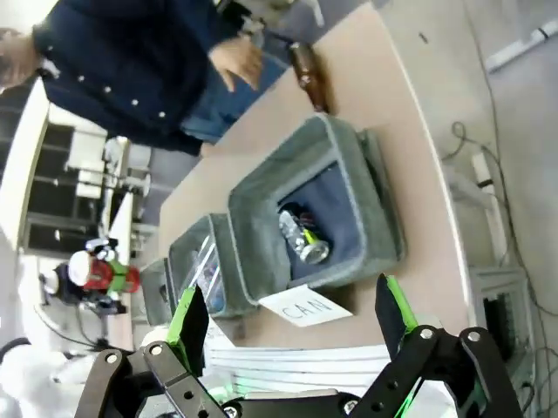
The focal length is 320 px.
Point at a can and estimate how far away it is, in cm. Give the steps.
Location: (301, 232)
Edges: (285, 204), (319, 262)
Size in the image = √((319 − 285)² + (262 − 204)²) = 67 px
Real size ≈ 11.8 cm
Distance from the camera = focal length × real size ÷ size in the image = 320 × 11.8 ÷ 67 = 56.4 cm
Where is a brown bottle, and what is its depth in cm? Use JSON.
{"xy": [302, 57], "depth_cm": 56.8}
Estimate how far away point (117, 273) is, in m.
0.443
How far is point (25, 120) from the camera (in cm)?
395.5
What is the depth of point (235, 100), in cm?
93.2
